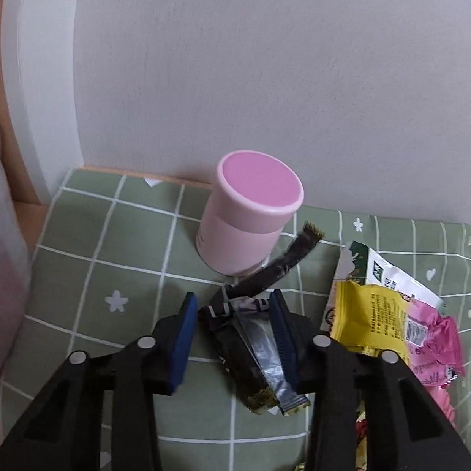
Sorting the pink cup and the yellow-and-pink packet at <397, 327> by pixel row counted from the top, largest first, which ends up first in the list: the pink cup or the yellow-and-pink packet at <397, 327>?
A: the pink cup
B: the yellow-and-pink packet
B
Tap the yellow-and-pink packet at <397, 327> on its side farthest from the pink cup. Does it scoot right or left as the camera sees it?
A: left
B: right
A
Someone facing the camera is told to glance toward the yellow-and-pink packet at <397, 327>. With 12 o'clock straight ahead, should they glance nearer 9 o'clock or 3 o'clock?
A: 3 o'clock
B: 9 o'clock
B
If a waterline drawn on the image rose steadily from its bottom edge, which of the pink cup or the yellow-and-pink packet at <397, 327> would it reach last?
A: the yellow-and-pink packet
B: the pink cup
B
